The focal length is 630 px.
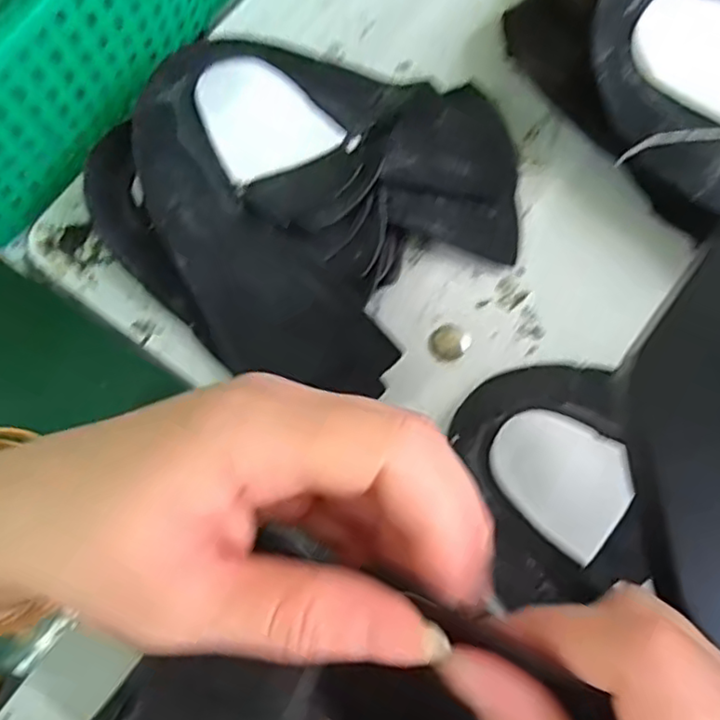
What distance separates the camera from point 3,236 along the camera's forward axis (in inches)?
16.86

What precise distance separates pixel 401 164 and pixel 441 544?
0.315m

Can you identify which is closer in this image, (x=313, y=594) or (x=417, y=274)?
(x=313, y=594)

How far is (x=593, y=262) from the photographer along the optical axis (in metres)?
0.405

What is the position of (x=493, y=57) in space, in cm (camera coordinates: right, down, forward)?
(9.5, -21.2, 44.8)

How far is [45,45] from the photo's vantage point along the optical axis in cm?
35.5

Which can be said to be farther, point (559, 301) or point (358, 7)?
point (358, 7)

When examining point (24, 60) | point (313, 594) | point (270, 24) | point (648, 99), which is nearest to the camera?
point (313, 594)

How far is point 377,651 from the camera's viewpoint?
0.131 meters

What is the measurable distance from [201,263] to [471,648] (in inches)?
11.04

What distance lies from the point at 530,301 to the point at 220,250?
0.632ft

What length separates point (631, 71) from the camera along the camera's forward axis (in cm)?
38.6

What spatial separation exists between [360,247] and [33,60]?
197 mm

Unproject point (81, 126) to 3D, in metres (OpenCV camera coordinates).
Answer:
(-0.174, -0.147, 0.421)

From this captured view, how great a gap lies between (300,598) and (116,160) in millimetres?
338

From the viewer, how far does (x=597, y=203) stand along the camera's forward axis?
0.417 meters

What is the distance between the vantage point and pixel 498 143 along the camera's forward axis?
41.9 centimetres

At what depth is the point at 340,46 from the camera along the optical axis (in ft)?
1.486

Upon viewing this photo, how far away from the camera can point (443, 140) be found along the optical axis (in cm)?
41.5

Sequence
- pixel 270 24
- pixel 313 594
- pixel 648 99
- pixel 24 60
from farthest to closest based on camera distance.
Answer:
pixel 270 24 → pixel 648 99 → pixel 24 60 → pixel 313 594

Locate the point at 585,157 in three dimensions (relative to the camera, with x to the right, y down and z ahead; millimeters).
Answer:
(154, -137, 425)

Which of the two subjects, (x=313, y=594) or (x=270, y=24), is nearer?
(x=313, y=594)

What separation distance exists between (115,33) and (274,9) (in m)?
0.119
